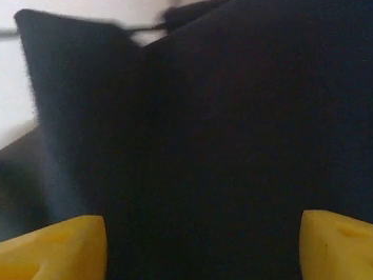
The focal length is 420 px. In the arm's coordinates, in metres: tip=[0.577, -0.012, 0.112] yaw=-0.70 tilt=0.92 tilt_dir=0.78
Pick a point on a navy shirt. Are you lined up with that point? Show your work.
Navy shirt: at (331, 87)
Going straight down, the gripper lands at: (185, 250)
Error right in the picture ≈ 0.055 m
Error up in the picture ≈ 0.056 m
Picture right, in the arm's axes = (cos(yaw), sin(yaw)) = (cos(-0.70), sin(-0.70)) = (0.765, -0.644)
Picture up, in the arm's axes = (-sin(yaw), cos(yaw)) = (0.644, 0.765)
Move = error right · picture right + error up · picture up = 0.055 · (0.765, -0.644) + 0.056 · (0.644, 0.765) = (0.078, 0.007) m
Goal = tip + move = (0.577, -0.012) + (0.078, 0.007) = (0.655, -0.005) m
Length of the move = √(0.078² + 0.007²) = 0.078 m
Lined up (within 0.02 m)? 0.078 ≥ 0.02, so no
